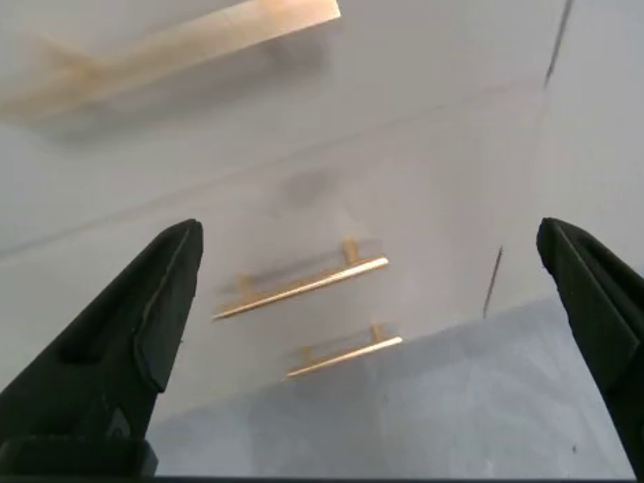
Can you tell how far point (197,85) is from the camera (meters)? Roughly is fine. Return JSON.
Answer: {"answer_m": 0.27}
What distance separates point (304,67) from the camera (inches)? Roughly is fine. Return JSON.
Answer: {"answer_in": 11}
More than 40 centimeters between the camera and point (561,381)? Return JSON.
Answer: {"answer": true}
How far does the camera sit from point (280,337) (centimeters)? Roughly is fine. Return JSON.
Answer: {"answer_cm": 60}
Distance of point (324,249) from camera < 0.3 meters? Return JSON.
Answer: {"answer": false}
